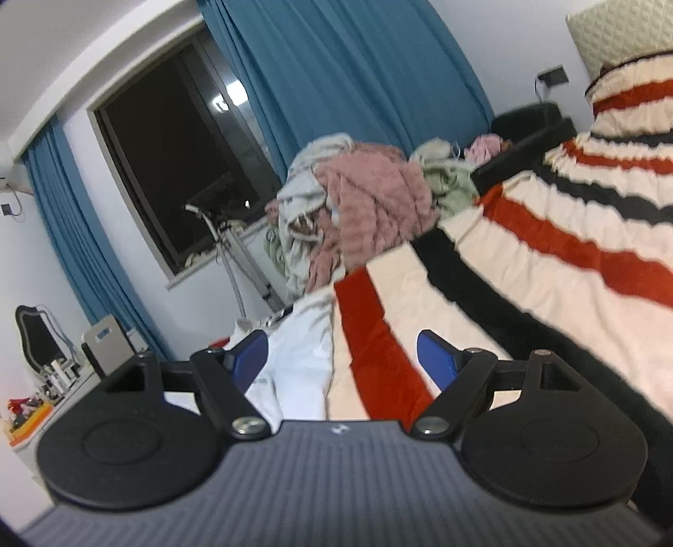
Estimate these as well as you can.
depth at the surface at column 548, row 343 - 12 in.
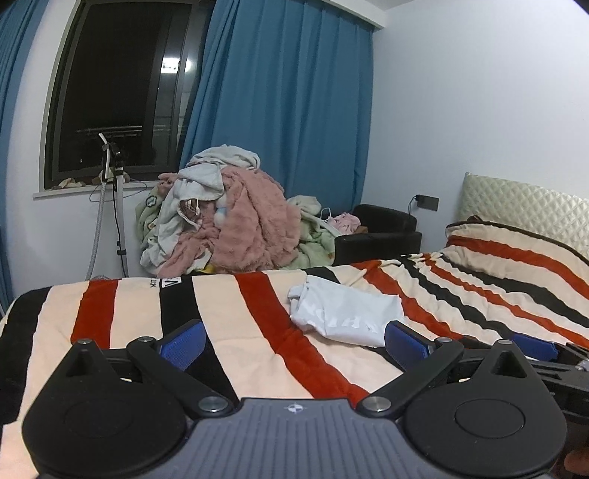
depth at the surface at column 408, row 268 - 41 in.
